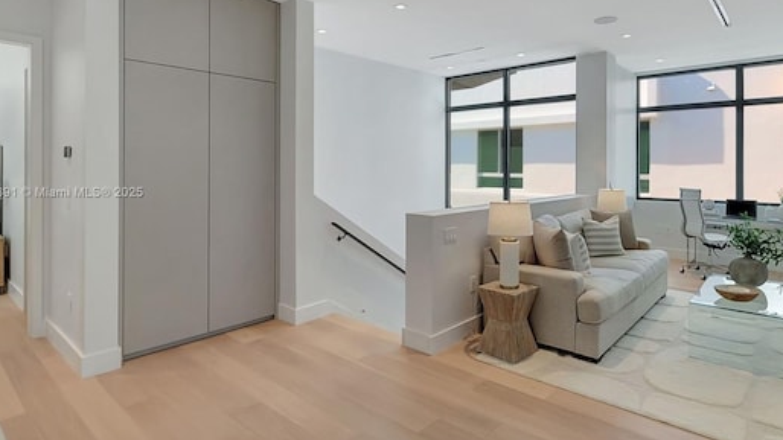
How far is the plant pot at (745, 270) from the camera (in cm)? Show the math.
Endpoints: (727, 272), (768, 272)
True size ≈ 35.1 cm
Apparent size = 768 - 727 = 41 px
Focal length ≈ 460 px
Distance from the camera = focal length × true size / apparent size = 460 × 35.1 / 41 = 393.8 cm
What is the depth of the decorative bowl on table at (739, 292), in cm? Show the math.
Endpoints: (714, 288), (758, 296)
True size ≈ 36.1 cm
Apparent size = √((758 - 714)² + (296 - 288)²) = 45 px
Distance from the camera = focal length × true size / apparent size = 460 × 36.1 / 45 = 369.0 cm
